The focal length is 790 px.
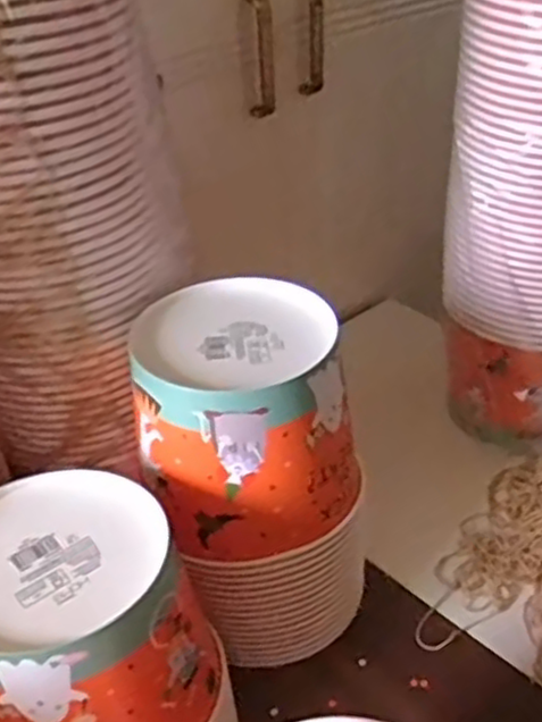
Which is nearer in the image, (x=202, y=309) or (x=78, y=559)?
(x=78, y=559)

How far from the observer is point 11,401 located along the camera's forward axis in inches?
21.76

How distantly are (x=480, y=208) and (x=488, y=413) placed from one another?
212 millimetres

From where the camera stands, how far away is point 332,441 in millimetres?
512

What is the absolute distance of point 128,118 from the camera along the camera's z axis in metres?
0.501

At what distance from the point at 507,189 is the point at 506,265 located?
6.7 cm

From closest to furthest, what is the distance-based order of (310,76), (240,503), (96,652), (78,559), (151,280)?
(96,652) → (78,559) → (240,503) → (151,280) → (310,76)

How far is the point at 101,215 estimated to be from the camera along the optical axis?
50.2 centimetres

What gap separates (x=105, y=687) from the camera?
411mm

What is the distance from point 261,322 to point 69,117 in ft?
0.541

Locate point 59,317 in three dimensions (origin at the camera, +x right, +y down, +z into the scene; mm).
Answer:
(-131, -25, 518)

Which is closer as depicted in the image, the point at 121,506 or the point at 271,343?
the point at 121,506

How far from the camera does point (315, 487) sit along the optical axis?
51.7 centimetres

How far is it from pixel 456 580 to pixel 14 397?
0.375 meters

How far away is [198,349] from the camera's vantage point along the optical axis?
20.29 inches

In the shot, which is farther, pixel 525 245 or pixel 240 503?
pixel 525 245

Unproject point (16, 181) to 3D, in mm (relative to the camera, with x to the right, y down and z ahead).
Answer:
(-139, -97, 469)

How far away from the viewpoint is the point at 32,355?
1.724 ft

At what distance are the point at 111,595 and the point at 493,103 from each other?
1.465ft

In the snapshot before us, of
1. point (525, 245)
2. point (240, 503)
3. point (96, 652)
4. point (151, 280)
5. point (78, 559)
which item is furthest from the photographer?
point (525, 245)

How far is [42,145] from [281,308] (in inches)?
6.76

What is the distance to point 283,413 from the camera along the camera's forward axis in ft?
1.553

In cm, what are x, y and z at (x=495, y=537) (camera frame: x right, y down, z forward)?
(20.4, 16.0, 68.6)
